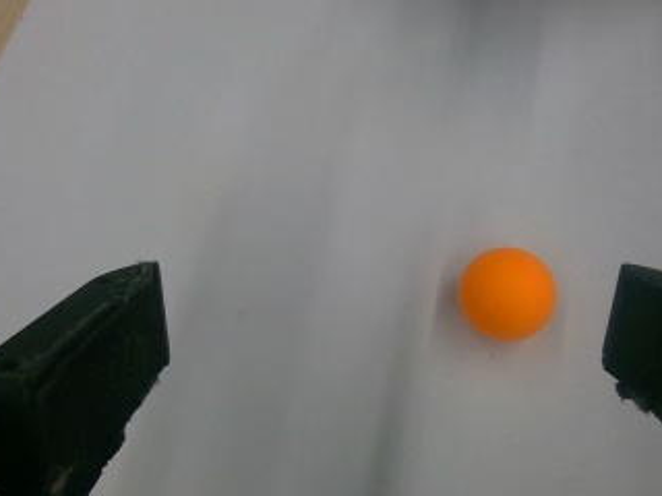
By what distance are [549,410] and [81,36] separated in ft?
1.30

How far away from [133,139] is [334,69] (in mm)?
139

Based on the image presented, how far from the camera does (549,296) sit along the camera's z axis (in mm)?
180

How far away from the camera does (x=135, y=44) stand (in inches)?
12.91

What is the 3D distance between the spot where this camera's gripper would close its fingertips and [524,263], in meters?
0.10

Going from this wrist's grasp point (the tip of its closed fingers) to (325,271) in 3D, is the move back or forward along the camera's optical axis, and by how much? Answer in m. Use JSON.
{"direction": "forward", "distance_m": 0.127}

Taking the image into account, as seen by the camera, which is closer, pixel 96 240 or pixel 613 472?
pixel 613 472

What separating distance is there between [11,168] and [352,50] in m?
0.25

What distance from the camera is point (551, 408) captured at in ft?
0.64

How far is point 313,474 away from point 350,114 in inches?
7.72

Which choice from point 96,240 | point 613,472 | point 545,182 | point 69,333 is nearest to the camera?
point 69,333

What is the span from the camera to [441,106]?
258 millimetres

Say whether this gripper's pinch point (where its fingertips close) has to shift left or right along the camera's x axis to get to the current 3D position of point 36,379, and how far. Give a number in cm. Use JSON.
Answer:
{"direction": "left", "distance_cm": 4.9}

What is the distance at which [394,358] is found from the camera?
218mm

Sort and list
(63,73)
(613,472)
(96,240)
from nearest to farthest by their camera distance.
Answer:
(613,472)
(96,240)
(63,73)

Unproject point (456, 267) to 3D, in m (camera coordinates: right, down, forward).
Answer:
(0.063, 0.010, 0.225)

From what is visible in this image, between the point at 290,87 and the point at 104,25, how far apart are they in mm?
169

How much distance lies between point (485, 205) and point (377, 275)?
0.07 m

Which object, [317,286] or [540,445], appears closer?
[540,445]

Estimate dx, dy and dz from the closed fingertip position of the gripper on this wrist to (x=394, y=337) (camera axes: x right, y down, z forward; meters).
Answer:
(0.018, 0.037, 0.108)

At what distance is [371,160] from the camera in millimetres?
256

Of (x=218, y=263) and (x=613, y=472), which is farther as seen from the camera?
(x=218, y=263)

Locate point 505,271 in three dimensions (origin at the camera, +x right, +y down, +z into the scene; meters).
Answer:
(0.072, 0.010, 0.183)

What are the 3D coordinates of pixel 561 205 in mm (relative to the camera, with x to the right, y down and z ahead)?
(117, -22, 224)

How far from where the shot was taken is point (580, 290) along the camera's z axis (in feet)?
0.69

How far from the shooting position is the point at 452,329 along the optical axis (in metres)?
0.22

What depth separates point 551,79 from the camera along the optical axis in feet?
0.81
